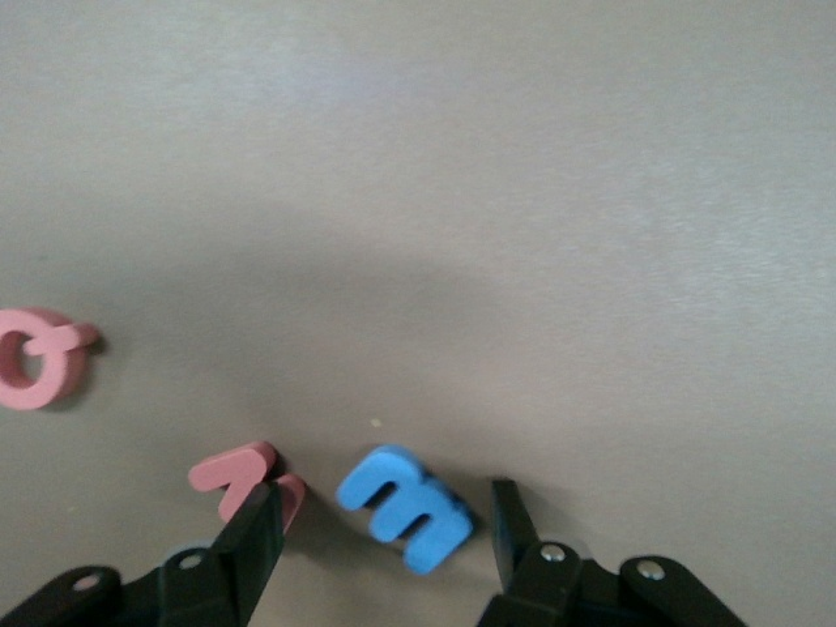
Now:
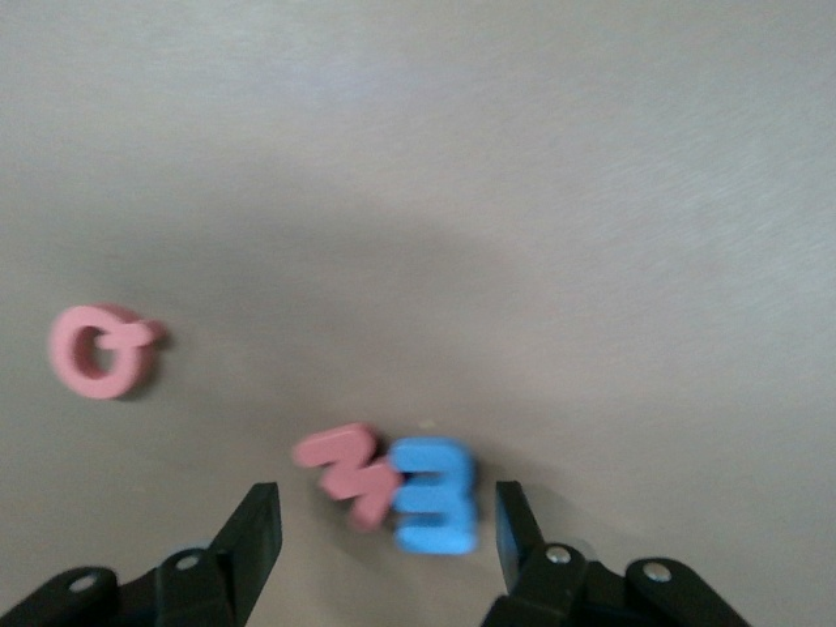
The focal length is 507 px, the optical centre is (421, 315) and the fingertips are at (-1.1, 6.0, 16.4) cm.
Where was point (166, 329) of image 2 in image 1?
[99, 333]
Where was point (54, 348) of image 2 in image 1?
out of view
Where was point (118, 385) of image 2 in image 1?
[45, 395]
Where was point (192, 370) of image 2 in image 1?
[129, 377]
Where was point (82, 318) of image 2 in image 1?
[8, 322]
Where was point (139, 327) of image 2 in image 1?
[68, 330]
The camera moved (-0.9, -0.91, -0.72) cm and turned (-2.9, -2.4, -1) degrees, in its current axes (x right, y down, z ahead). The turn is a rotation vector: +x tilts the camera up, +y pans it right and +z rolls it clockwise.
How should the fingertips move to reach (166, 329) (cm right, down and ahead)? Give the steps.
Same point in image 1: (99, 333)
Lens distortion: small
With the camera's turn undone = (99, 333) rotated by (2.9, 2.4, 1) degrees = (128, 302)
Shift in x = 128 - 166 = -38 px
Pixels from centre = 128 - 421 = -293 px
Depth = (focal length * move right - pixels from centre * move ahead) / shift = (507 * (-0.9) - (-293) * (-0.72)) / (-38) = (-456.3 - 210.96) / (-38) = -667.26 / (-38) = 17.6 cm
Right of the camera = (x - centre x) * depth / focal length = (166 - 421) * 17.6 / 507 = -8.9 cm
Down from the camera = (y - centre y) * depth / focal length = (329 - 315) * 17.6 / 507 = 0.5 cm
From the fingertips = (right, down, depth) - fingertips = (-8.9, 0.5, 17.6) - (-1.1, 6.0, 16.4) = (-7.8, -5.5, 1.2) cm
Is that point where the fingertips would close? no
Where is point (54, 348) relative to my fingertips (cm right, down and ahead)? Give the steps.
Same point in image 1: out of view, so can't triangulate
Depth ≈ 17.2 cm
Right of the camera ≈ -12.6 cm
Down from the camera ≈ 1.1 cm
From the fingertips = (right, down, depth) - fingertips = (-12.6, 1.1, 17.2) - (-1.1, 6.0, 16.4) = (-11.5, -4.9, 0.8) cm
Is that point where the fingertips would close? no
